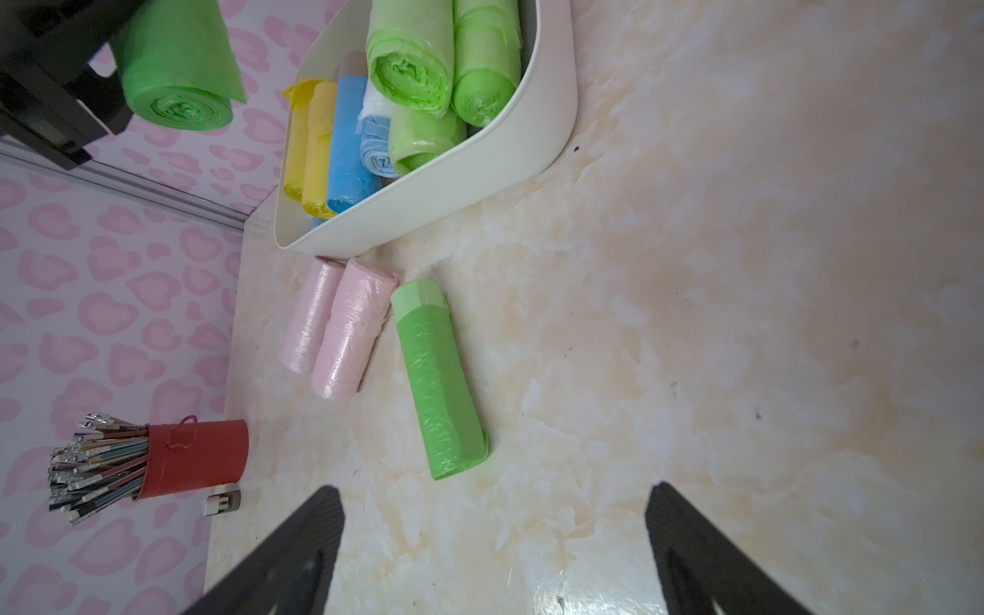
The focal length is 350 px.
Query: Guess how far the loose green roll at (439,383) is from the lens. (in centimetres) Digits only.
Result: 26.2
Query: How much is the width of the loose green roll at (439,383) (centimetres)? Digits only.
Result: 4.3
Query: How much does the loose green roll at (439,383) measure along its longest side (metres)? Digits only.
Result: 0.147
